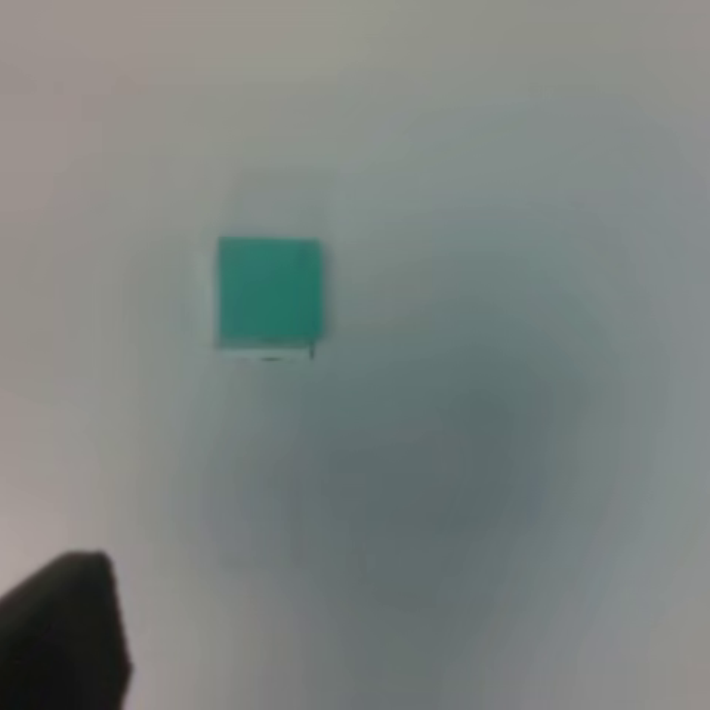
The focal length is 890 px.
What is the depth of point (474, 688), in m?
0.40
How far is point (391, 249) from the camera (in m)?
0.42
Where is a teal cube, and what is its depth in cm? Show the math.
Location: (268, 293)
Opposite edges: (217, 297), (324, 300)
Span in the image = √((324 - 217)² + (300 - 297)²) = 107 px
True span ≈ 4.3 cm
Depth = focal length × true span / span in the image = 890 × 4.3 / 107 = 35.8 cm
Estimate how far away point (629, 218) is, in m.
0.46
